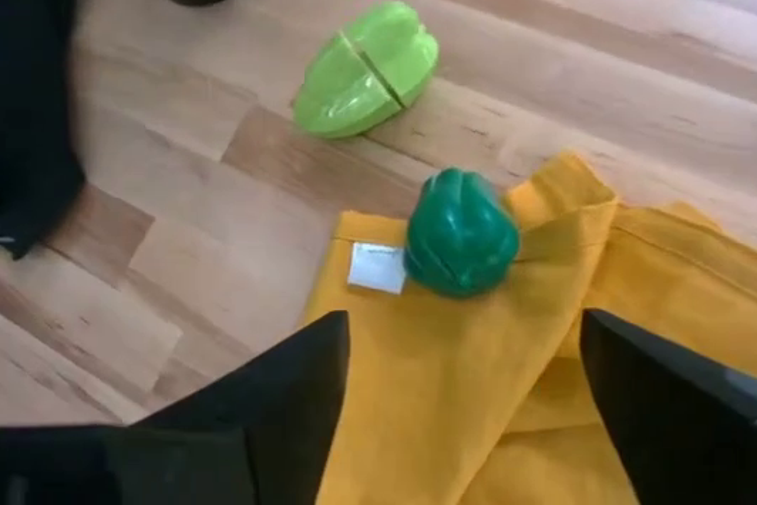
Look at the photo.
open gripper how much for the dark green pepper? Somewhere near 0.045 metres.
